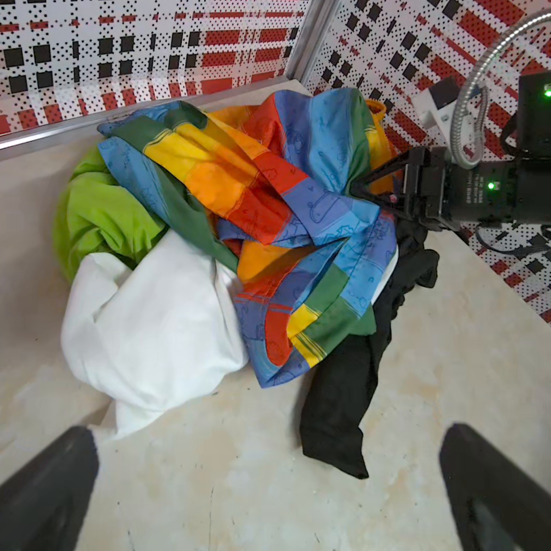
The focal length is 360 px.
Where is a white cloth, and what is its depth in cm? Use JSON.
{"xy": [151, 341], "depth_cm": 29.2}
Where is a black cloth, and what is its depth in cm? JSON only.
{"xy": [344, 381], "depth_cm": 38.6}
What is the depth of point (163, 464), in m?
0.305
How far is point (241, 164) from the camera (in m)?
0.382
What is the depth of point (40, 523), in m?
0.078
